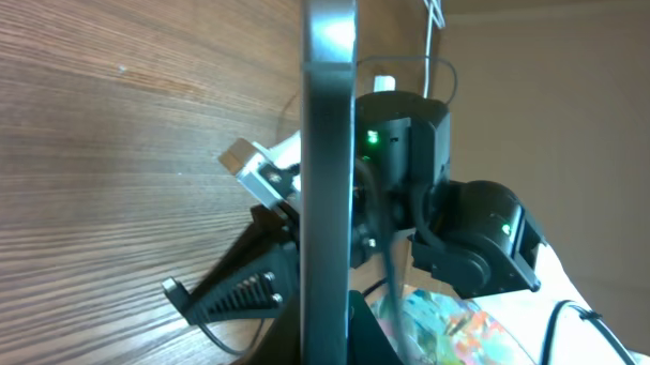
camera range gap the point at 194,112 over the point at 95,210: 2.5 in
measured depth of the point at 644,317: 28.3 in
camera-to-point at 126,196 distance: 12.4 in
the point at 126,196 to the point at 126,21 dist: 5.9 in
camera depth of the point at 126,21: 11.5 in
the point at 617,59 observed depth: 29.3 in
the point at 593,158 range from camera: 30.1 in
